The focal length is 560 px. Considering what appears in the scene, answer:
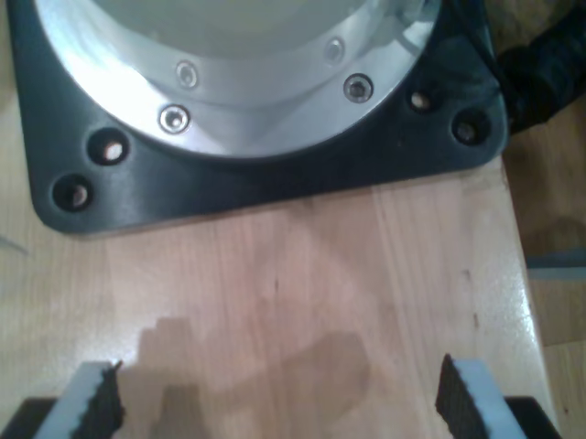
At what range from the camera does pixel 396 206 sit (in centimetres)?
17.8

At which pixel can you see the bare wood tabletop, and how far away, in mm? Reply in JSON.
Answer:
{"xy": [302, 275], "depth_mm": 175}

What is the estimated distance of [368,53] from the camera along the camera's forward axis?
0.420 feet

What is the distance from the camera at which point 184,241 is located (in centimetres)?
17.4

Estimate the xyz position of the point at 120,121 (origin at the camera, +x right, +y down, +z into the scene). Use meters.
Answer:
(-0.049, -0.029, 0.158)

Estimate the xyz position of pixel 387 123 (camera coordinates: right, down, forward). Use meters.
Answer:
(0.028, -0.030, 0.167)

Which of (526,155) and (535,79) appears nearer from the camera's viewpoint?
(535,79)

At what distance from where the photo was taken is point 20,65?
0.171 m

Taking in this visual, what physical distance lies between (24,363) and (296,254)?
0.088m

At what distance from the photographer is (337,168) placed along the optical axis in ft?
0.532

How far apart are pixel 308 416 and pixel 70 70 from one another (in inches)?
4.84

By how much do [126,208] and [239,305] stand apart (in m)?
0.045

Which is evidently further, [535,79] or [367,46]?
[535,79]

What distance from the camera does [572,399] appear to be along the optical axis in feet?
2.932

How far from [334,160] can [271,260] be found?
0.038 metres

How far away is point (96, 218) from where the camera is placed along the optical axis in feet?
0.554

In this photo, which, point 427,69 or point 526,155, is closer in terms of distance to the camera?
point 427,69

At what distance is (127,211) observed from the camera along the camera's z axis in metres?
0.169

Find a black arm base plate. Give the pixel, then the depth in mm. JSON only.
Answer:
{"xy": [276, 175], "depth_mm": 160}
